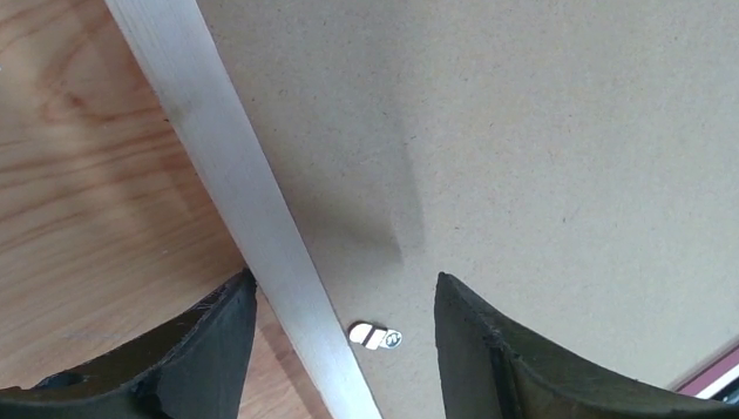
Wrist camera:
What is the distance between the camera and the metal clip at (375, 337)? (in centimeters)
18 centimeters
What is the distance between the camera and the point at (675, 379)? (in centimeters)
32 centimeters
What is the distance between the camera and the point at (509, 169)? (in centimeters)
18 centimeters
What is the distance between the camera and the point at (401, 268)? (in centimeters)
17 centimeters
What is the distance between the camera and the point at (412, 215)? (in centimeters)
16 centimeters
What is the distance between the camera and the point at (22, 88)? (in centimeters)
10 centimeters
